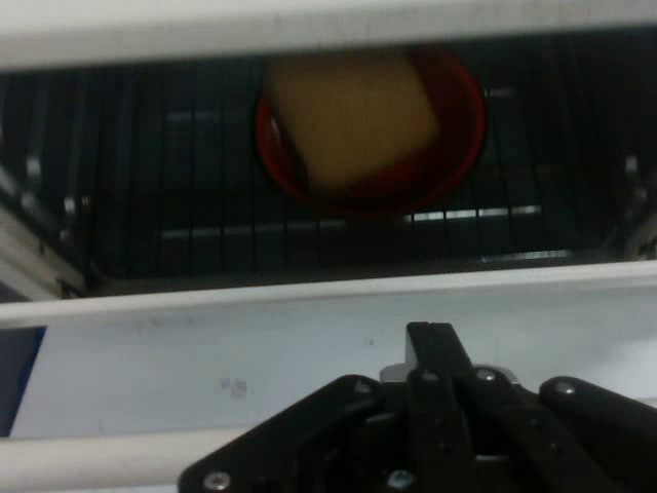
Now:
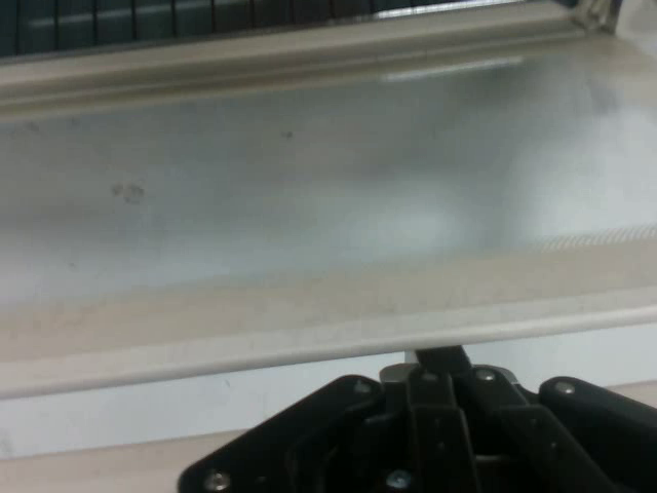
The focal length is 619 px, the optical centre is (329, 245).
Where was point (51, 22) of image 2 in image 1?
[187, 236]
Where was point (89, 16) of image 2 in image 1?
[218, 233]
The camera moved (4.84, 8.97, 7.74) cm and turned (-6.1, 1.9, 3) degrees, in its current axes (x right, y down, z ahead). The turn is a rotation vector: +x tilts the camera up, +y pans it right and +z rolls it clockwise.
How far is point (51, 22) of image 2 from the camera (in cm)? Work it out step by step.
Match in image 1: (187, 236)
Lens distortion: small
With the camera's turn undone = (187, 236) rotated by (6.1, -1.9, -3) degrees = (162, 178)
Disparity in y = 178 - 22 = 156 px
Pixels from centre = 178 - 245 = -67 px
Depth = (focal length · move down - pixels from centre · move ahead) / disparity = (619 · 8.97 - (-67) · 7.74) / 156 = (5552.43 - (-518.58)) / 156 = 6071.01 / 156 = 38.9 cm
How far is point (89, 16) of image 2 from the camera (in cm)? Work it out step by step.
Match in image 1: (218, 233)
Lens distortion: small
With the camera's turn undone = (218, 233) rotated by (6.1, -1.9, -3) degrees = (194, 173)
Disparity in y = 173 - 16 = 157 px
Pixels from centre = 173 - 245 = -72 px
Depth = (focal length · move down - pixels from centre · move ahead) / disparity = (619 · 8.97 - (-72) · 7.74) / 157 = (5552.43 - (-557.28)) / 157 = 6109.71 / 157 = 38.9 cm
